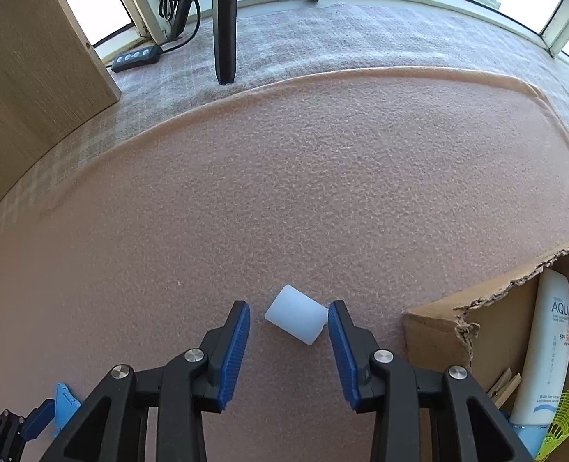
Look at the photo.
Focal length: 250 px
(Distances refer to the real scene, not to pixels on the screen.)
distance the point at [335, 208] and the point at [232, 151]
About 7.5 centimeters apart.
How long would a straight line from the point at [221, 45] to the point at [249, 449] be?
I'd say 28.1 centimeters.
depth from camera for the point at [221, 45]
Somewhere near 15.3 centimeters.
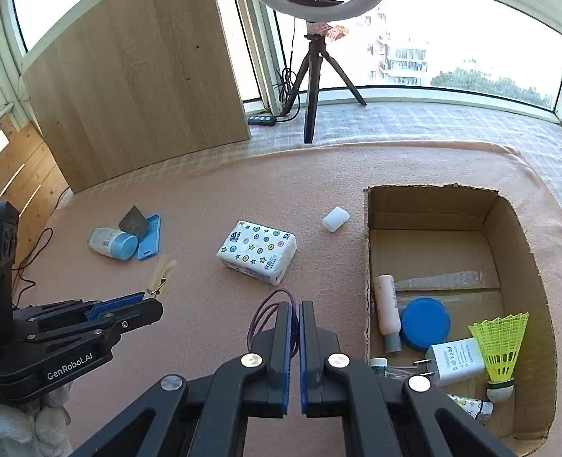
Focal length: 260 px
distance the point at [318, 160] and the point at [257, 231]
About 16.9 centimeters apart.
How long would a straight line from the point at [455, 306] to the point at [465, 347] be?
I'd say 5.3 centimeters.
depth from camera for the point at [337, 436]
Somewhere near 16.0 centimeters.
